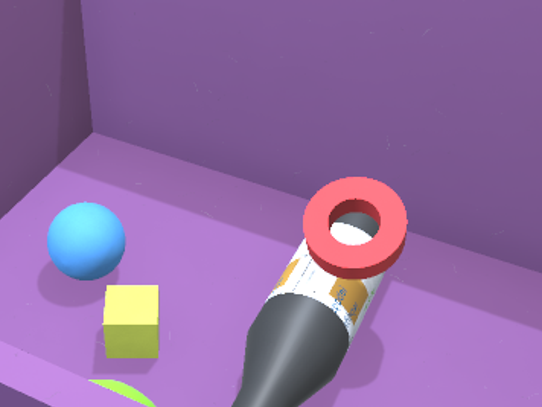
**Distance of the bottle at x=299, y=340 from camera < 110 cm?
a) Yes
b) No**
a)

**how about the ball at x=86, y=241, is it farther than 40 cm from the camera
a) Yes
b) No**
a)

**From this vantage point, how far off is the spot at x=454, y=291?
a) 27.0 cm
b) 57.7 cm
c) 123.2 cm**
b)

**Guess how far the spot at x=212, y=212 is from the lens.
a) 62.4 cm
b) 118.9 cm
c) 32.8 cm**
a)

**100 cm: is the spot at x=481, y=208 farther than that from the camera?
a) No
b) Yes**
a)

